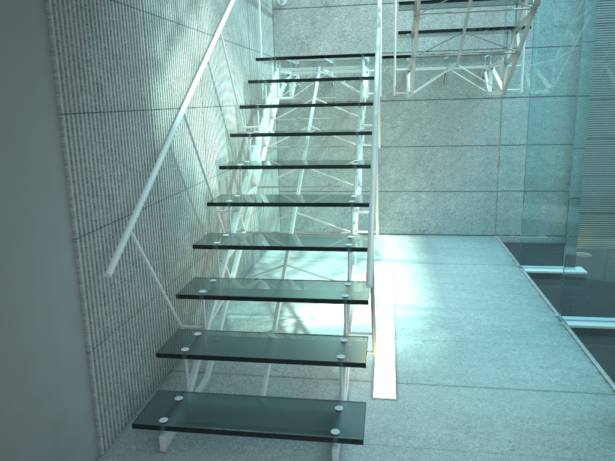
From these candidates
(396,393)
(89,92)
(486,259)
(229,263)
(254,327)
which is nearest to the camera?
(89,92)

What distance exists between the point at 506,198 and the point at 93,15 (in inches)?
136

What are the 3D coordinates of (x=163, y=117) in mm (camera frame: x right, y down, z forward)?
(-653, -428, 2418)

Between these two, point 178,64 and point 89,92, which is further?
point 178,64

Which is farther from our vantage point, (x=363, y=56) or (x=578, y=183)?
(x=363, y=56)

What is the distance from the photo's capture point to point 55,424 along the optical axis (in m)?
1.67

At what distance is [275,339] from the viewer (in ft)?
7.24

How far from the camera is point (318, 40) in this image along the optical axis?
15.3 ft

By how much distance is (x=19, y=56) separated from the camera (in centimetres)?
149

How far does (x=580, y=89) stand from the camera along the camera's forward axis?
8.74ft

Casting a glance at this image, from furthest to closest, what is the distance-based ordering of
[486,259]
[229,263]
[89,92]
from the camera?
[486,259] → [229,263] → [89,92]

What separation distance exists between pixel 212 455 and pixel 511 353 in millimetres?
1513

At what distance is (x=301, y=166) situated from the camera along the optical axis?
282cm

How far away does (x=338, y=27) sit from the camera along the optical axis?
4.61 meters

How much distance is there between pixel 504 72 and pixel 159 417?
9.97 ft

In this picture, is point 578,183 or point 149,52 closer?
point 149,52

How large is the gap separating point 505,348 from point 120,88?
7.04ft

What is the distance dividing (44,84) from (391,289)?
2.51 meters

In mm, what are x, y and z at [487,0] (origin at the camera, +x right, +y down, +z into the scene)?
(1073, -1260, 3175)

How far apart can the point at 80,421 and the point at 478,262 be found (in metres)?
3.06

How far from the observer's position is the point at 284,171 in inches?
195

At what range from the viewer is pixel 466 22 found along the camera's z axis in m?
3.26

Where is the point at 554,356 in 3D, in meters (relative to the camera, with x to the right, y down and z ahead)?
(1.19, 0.69, 2.56)
